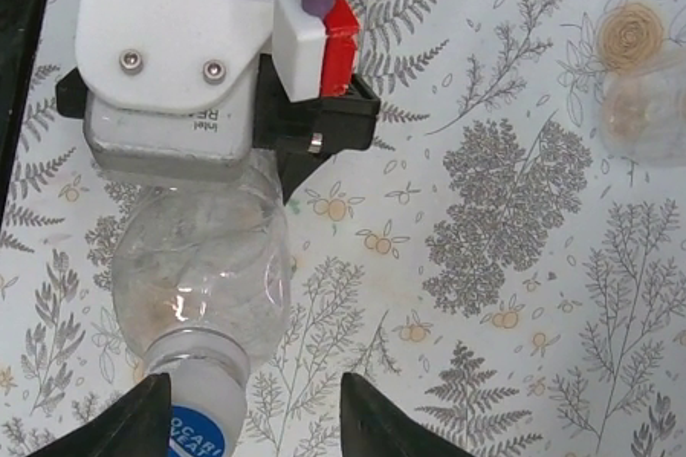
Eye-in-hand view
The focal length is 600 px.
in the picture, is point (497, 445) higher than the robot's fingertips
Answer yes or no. No.
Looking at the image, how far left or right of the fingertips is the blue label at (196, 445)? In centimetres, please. Just about 1.6 cm left.
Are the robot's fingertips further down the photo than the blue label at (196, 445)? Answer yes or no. No.
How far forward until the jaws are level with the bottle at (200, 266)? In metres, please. 0.050 m ahead.
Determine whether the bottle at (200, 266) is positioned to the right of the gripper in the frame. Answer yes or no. No.
